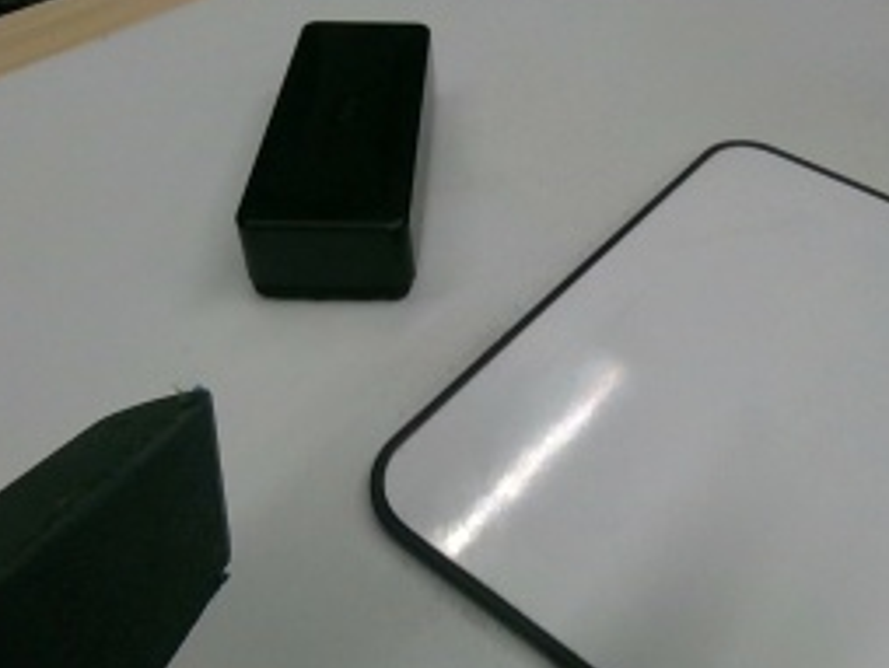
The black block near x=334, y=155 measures 4.9 centimetres across.
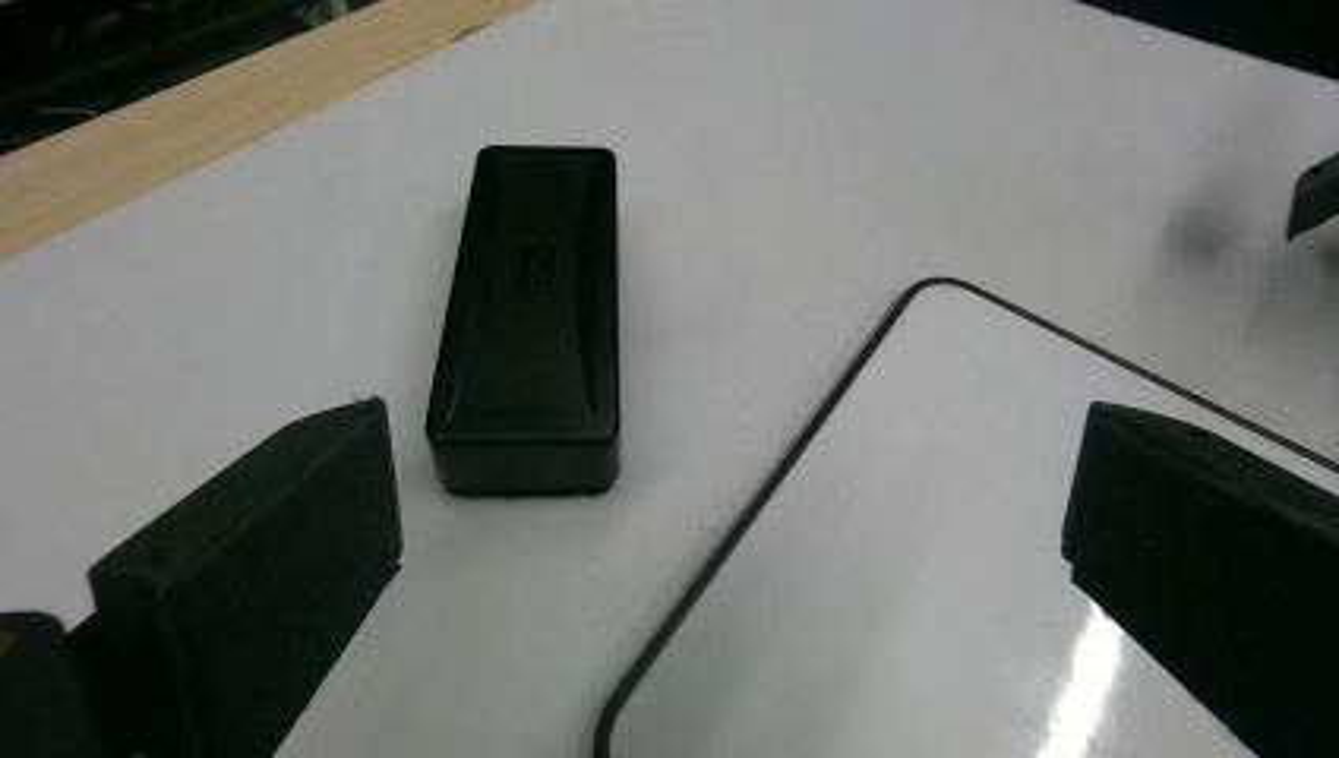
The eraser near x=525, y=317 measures 4.8 centimetres across.
